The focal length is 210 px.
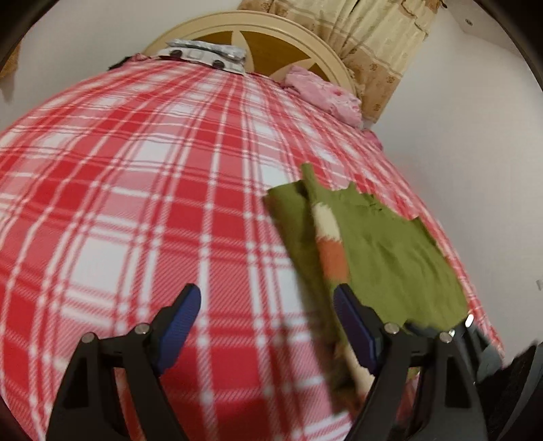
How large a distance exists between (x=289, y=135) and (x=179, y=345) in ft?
1.477

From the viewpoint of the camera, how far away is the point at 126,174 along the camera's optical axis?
0.176 meters

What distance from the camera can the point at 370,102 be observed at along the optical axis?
143.6 centimetres

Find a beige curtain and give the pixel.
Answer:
[373,44]

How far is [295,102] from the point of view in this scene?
0.854m

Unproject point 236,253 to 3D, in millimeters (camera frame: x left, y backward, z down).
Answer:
(25, -173, 18)

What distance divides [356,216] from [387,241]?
0.066 meters

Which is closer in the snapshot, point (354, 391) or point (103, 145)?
point (354, 391)

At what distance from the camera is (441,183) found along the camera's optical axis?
3.927ft

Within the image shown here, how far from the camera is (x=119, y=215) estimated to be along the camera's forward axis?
0.478 feet

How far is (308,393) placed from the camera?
0.373ft

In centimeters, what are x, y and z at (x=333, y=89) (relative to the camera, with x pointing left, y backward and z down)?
(-45.6, -110.4, -95.5)

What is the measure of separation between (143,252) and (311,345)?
147mm

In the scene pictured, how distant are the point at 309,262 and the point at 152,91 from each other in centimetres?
50.8

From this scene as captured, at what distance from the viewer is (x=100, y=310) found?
0.096 m

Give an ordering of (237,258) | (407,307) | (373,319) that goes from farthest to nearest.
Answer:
(407,307) → (237,258) → (373,319)

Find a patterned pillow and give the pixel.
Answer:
[207,54]

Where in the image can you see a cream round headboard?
(257, 30)

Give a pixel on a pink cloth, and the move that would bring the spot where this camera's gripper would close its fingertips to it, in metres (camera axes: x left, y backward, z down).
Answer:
(325, 95), offset (-0.375, -0.934, -0.889)

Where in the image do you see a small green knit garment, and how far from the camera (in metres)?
(390, 257), 0.230 metres

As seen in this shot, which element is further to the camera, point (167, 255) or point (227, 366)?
point (167, 255)

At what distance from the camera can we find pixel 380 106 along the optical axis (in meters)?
1.451
